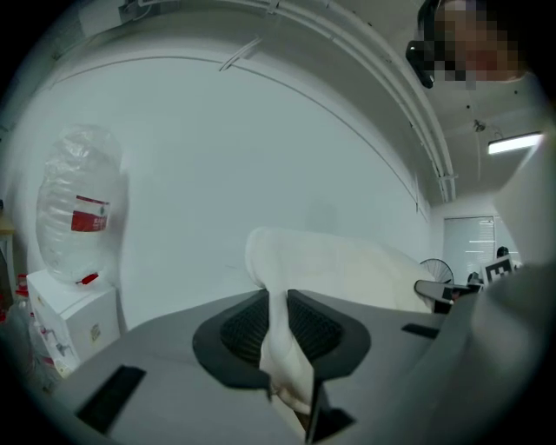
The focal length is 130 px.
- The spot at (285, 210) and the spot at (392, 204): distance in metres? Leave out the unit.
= 1.118
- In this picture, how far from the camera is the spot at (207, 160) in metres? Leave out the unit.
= 0.483
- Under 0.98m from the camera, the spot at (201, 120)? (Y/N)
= Y
